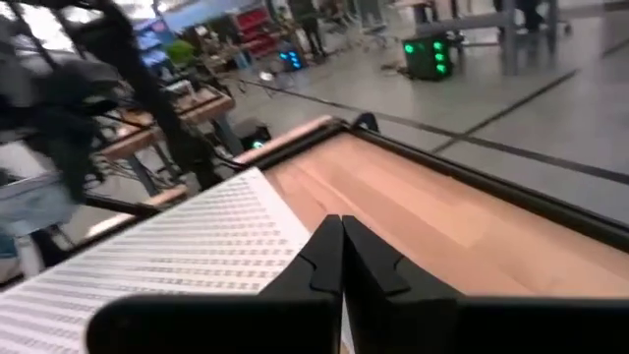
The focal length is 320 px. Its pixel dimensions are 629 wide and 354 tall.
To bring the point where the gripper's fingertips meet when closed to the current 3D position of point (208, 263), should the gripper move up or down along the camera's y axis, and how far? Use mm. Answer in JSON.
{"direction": "down", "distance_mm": 54}

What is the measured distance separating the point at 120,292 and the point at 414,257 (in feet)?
1.053

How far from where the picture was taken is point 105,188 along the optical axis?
1.997m

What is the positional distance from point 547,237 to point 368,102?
3352 millimetres

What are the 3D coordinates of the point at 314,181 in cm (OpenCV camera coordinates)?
(0.2, 1.5, 66.2)

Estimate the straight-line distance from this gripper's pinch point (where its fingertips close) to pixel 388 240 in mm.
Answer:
356

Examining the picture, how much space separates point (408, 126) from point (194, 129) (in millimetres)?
2334

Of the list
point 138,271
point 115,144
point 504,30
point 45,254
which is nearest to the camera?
point 138,271

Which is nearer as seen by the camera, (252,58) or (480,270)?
(480,270)

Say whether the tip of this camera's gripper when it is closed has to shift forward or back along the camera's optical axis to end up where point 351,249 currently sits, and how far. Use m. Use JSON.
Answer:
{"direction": "back", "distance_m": 0.027}

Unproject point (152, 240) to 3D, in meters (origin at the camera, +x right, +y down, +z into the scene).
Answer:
(-0.166, 0.069, 0.329)

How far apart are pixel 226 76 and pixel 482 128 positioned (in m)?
4.580

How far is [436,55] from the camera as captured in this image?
340.6 cm

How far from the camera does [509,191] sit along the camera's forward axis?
42.8cm

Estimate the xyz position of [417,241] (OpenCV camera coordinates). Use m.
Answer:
(0.139, 0.090, 0.425)

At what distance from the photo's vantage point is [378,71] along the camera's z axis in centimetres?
453.3

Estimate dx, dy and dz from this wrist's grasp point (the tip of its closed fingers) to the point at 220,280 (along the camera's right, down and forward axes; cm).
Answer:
(-7.9, 6.1, 12.8)

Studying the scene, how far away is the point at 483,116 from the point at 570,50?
142.3cm

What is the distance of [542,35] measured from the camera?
309.9cm

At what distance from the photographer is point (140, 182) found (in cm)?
198.5

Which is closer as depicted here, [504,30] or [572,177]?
[572,177]

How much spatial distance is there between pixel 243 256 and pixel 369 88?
4020 mm

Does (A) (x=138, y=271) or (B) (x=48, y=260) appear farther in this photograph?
(B) (x=48, y=260)

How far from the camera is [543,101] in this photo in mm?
2341

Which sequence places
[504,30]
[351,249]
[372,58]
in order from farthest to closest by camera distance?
[372,58] → [504,30] → [351,249]

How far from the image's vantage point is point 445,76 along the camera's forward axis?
11.484ft

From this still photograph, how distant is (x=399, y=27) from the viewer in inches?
211.52
